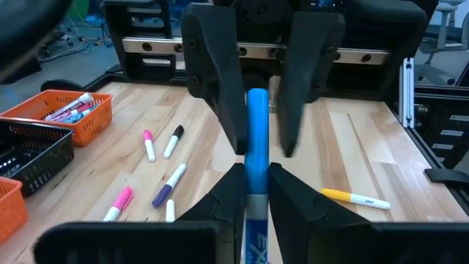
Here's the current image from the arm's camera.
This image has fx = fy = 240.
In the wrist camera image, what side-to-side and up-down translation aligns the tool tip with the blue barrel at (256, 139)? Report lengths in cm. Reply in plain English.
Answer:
0.1 centimeters left and 1.7 centimeters up to line up with the blue barrel at (256, 139).
